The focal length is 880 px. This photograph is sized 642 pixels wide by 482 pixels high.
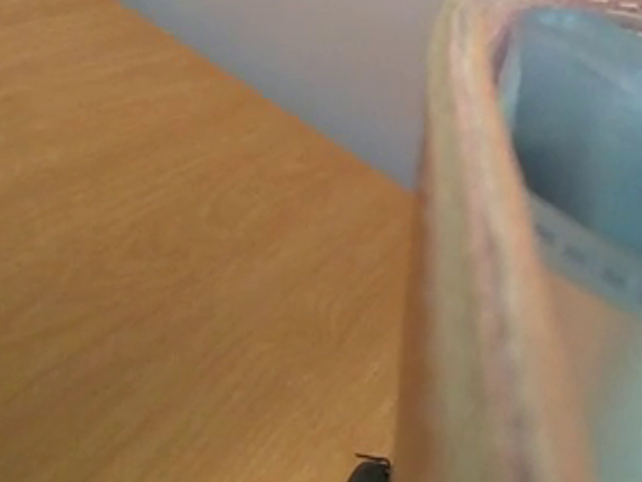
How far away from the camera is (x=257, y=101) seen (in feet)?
2.734

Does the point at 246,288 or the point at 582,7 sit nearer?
the point at 582,7

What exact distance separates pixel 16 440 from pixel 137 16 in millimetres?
531

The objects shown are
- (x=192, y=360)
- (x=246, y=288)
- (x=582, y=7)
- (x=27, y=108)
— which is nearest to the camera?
(x=582, y=7)

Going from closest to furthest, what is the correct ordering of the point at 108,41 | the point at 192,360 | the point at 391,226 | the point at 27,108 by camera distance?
the point at 192,360 < the point at 27,108 < the point at 391,226 < the point at 108,41

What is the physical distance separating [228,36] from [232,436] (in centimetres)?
49.3

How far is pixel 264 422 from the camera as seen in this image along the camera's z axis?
0.527 meters

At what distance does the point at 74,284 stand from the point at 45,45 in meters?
0.300

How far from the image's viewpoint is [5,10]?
79.3 cm

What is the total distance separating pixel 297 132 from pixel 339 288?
215 mm

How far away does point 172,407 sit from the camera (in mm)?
512

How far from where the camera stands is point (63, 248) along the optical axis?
0.581m

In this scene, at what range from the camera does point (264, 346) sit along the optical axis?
22.68 inches

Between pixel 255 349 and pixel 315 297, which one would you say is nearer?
pixel 255 349

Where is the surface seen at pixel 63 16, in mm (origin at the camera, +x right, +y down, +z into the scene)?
(-235, -207, 822)

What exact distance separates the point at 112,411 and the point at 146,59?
415 millimetres

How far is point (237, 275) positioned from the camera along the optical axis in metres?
0.623

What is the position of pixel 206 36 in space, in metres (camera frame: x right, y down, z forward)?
(-0.116, -0.209, 0.900)

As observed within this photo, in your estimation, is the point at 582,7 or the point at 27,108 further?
the point at 27,108

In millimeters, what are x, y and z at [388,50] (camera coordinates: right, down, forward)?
(64, -179, 809)

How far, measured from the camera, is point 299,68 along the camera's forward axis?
85.9 centimetres

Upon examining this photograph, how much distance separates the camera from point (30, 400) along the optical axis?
0.482 m

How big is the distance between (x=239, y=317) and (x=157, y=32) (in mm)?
392
